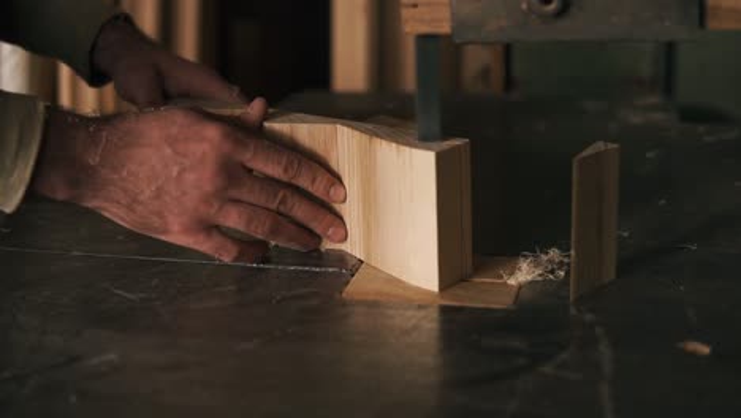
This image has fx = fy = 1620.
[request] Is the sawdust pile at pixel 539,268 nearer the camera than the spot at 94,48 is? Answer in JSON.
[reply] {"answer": true}
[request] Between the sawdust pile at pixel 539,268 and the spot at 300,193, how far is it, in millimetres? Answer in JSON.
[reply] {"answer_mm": 163}
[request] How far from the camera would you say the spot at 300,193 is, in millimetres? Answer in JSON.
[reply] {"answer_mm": 1048}
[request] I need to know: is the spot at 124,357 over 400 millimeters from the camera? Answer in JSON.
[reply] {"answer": true}
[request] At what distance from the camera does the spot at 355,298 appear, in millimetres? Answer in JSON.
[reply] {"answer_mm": 967}
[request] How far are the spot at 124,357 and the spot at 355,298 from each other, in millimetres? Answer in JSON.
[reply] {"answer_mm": 155}
